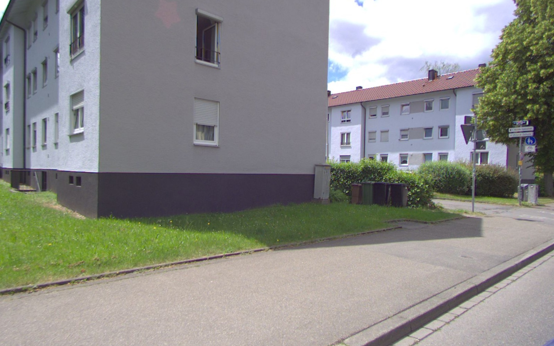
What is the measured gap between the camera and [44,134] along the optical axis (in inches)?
651

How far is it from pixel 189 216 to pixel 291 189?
17.4ft

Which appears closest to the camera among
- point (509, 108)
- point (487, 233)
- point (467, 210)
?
point (487, 233)

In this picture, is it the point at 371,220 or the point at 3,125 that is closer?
the point at 371,220

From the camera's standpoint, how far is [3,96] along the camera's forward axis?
852 inches

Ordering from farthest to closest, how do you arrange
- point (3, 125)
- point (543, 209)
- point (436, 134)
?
point (436, 134) → point (3, 125) → point (543, 209)

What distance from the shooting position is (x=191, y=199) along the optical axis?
11.1 m

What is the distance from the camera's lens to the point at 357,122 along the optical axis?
43870 mm

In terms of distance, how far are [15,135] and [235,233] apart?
18.6 m

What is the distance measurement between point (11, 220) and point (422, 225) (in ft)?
33.8

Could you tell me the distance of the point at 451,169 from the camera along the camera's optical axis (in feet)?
75.7

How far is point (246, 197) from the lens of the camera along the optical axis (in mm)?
12739

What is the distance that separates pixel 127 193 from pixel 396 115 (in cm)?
3631

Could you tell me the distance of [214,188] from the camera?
1173 centimetres

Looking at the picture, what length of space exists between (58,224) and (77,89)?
4.81 meters

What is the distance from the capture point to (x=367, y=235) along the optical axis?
840cm

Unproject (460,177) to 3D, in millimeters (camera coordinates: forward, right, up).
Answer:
(22889, 10674, -270)

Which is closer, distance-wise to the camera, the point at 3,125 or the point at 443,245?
the point at 443,245

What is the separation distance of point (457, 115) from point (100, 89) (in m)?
35.3

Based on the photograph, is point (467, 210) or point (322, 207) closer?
point (322, 207)

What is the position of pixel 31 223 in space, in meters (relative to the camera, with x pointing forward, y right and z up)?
(7.37, -5.22, -1.04)

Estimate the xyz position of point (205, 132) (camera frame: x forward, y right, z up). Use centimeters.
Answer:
(1189, -234, 127)

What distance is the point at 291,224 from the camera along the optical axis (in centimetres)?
886
